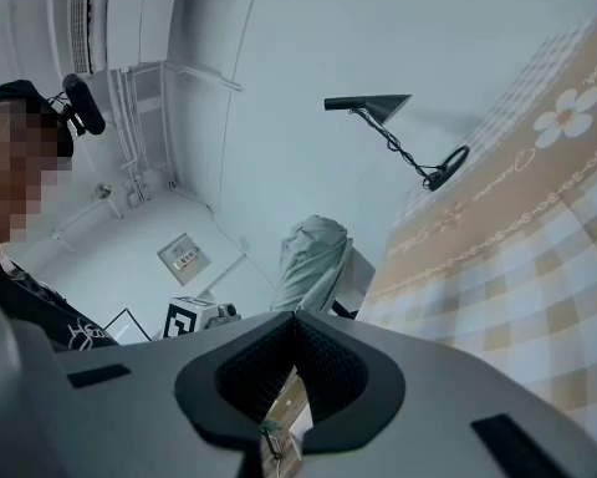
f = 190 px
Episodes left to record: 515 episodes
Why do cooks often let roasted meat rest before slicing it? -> Resting helps the meat keep more of its juices when it is cut.
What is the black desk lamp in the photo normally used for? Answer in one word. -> lighting
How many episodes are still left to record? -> 515 episodes
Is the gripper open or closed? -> partly open
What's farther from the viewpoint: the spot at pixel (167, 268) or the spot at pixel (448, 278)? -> the spot at pixel (167, 268)
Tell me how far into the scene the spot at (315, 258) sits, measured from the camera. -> 21 cm
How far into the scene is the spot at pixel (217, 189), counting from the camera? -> 210 cm
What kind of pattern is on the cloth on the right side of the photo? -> checks and flowers
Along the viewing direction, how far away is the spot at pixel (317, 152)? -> 110 cm
